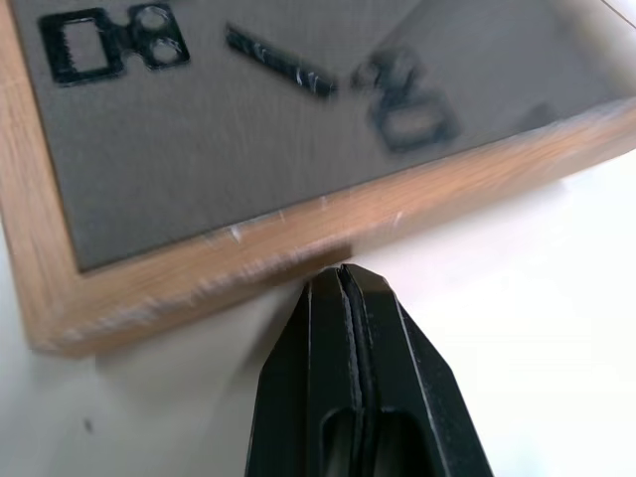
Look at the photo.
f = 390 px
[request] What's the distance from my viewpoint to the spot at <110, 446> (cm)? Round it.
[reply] ~8cm
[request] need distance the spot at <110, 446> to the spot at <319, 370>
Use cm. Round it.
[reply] ~5cm
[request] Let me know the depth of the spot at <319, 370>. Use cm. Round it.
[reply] ~6cm
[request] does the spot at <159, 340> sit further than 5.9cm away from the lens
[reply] yes
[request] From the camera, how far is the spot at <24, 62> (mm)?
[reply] ~83mm
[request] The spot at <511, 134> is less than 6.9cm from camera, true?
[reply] no
